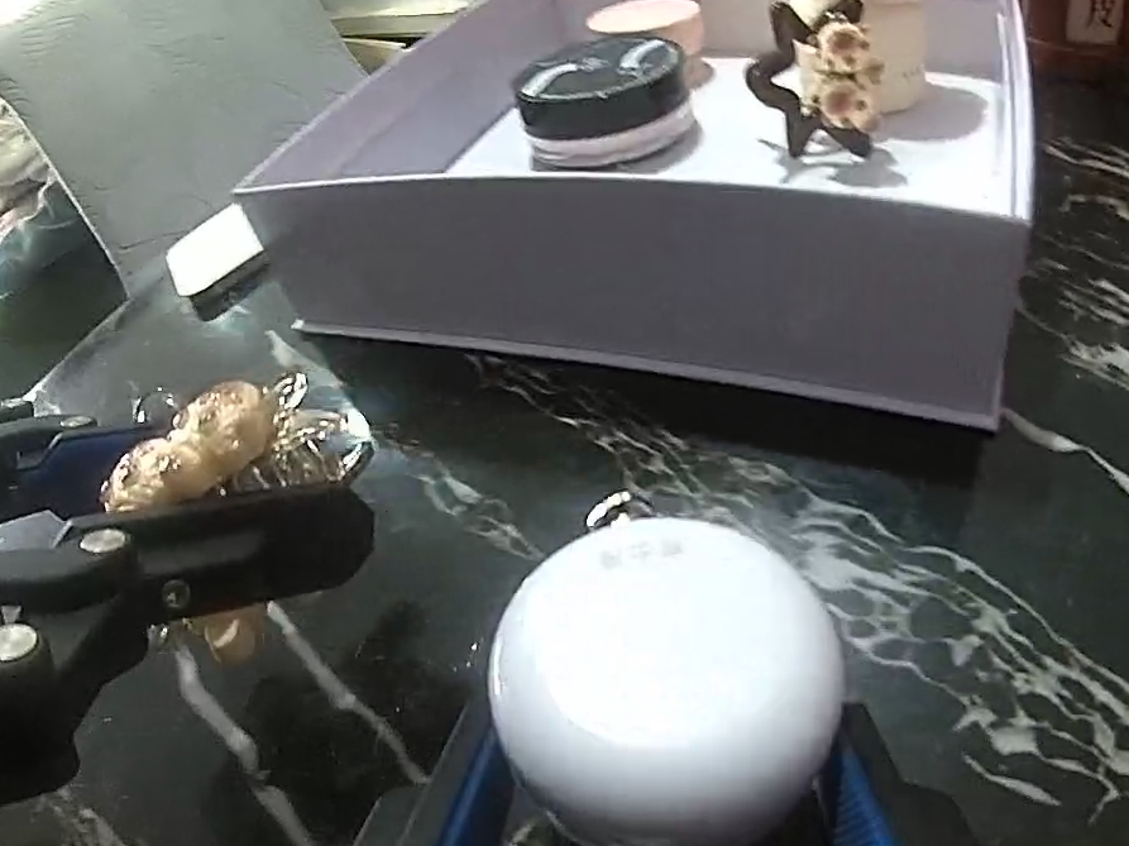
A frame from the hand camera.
Prompt: Which way across the photo must the white ball located at <665, 672> be dragged so that it reaches the leaf-patterned grey cushion located at <187, 44>? Pick right or left.
(a) right
(b) left
Response: b

Prompt: Pick up or down. In the frame, which way is the leaf-patterned grey cushion located at <187, 44> from the white ball located at <665, 672>?
(a) up
(b) down
Response: a

Prompt: Is the white ball located at <665, 672> narrower than a width of 3 cm?
(a) No
(b) Yes
Response: a

Prompt: In camera depth, does carrying the white ball located at <665, 672> to the leaf-patterned grey cushion located at <187, 44> take it farther from the lens or closer to the lens?
(a) farther
(b) closer
Response: a

